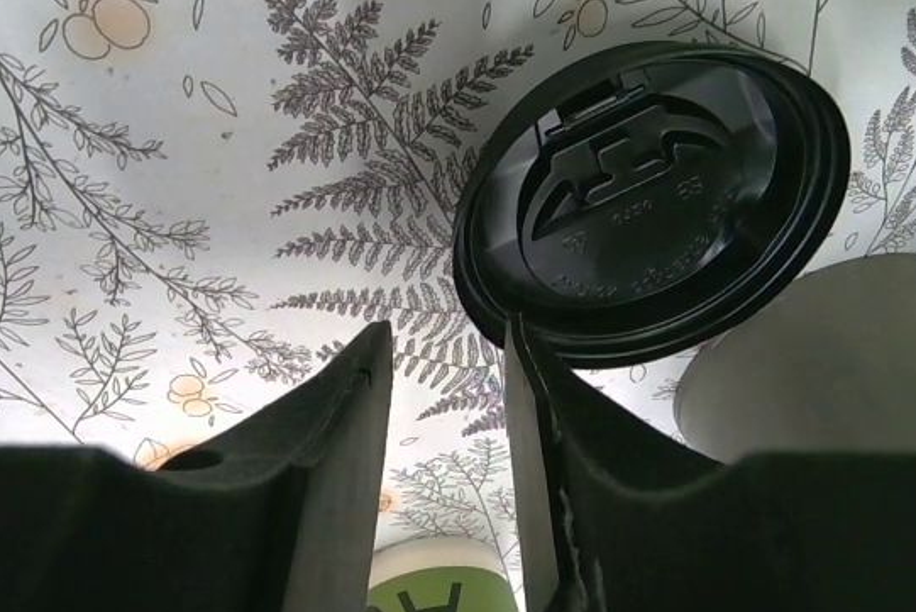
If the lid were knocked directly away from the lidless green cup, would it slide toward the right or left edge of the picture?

right

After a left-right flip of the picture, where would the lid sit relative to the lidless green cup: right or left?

left

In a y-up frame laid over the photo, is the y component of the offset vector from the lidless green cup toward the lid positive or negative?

positive

